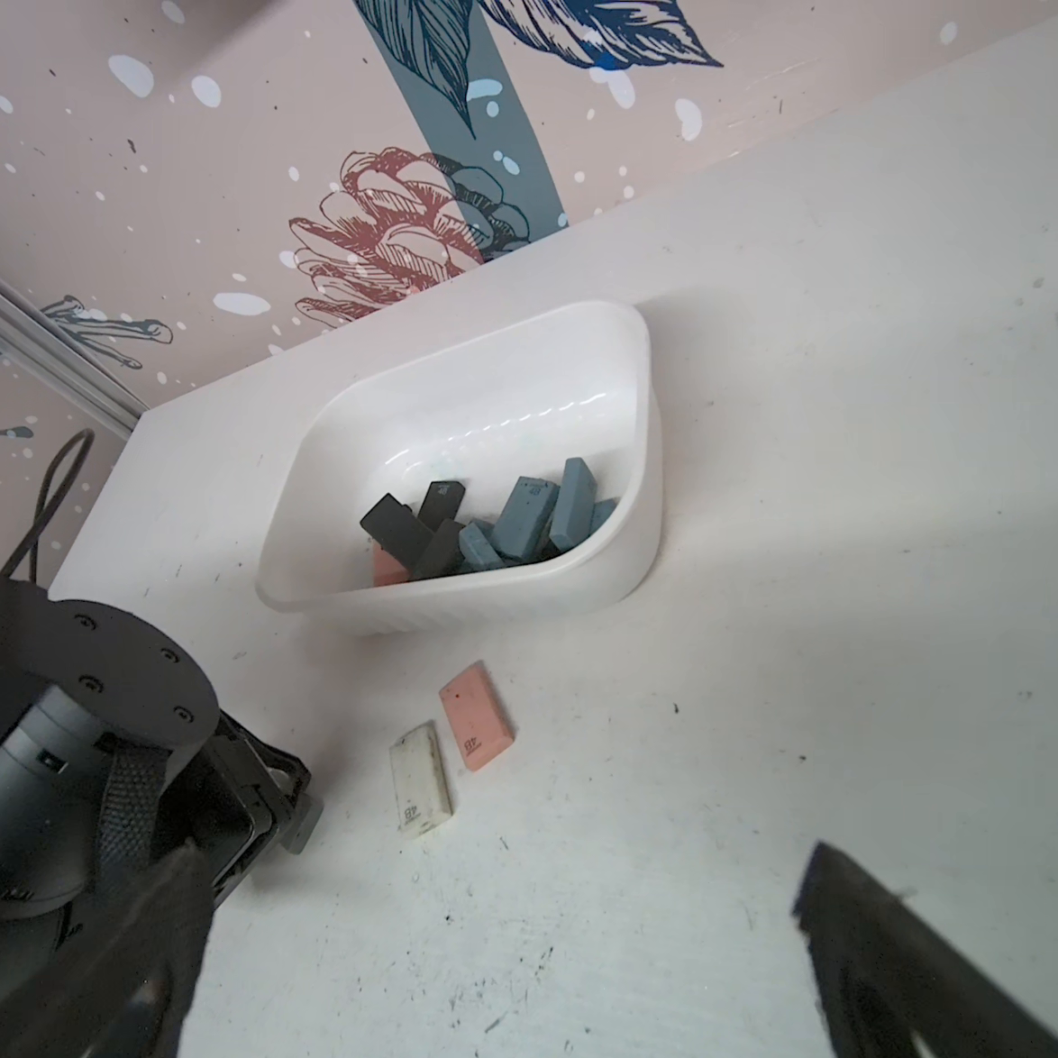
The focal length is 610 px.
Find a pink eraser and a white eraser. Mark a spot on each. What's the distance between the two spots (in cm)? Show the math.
Pink eraser: at (476, 716), depth ≈ 30.6 cm
White eraser: at (419, 777), depth ≈ 30.5 cm
Difference in the image plane ≈ 4.0 cm
Depth difference = 30.6 − 30.5 = 0.1 cm
Total distance = √(difference in the image plane² + depth difference²) = √(4.0² + 0.1²) = 4.0 cm
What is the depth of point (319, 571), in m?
0.40
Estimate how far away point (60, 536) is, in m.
0.74
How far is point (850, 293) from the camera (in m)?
0.33
